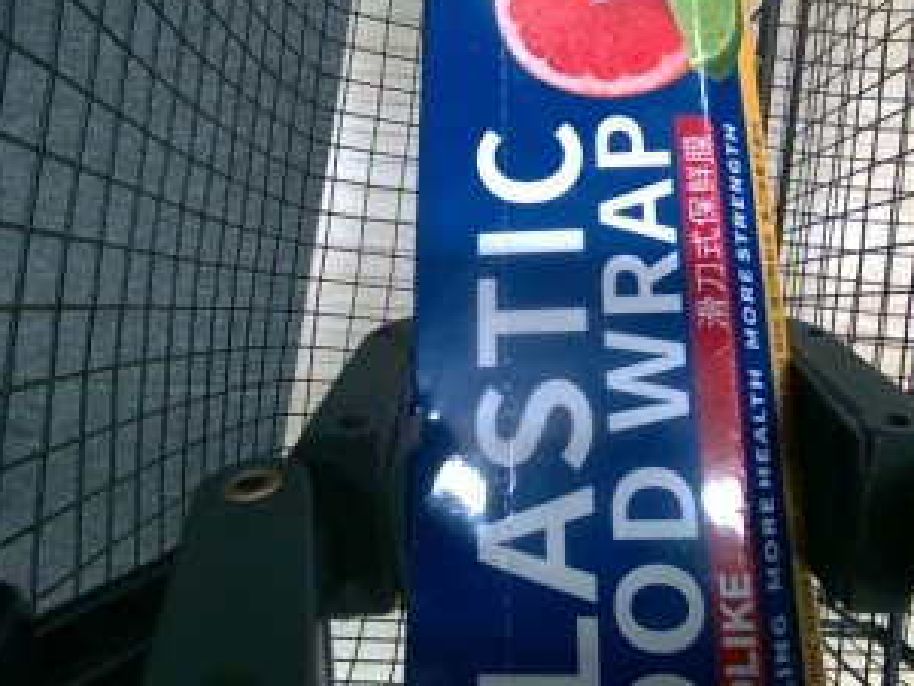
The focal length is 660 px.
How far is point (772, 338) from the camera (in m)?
0.079
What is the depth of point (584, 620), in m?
0.075
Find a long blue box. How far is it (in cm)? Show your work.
Location: (599, 335)
Edges: (414, 321), (781, 321)
Size in pixels = 781 - 414 = 367 px
Actual size ≈ 4.5 cm
Distance from the camera = focal length * actual size / size in pixels = 660 * 4.5 / 367 = 8.1 cm
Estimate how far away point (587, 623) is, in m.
0.074
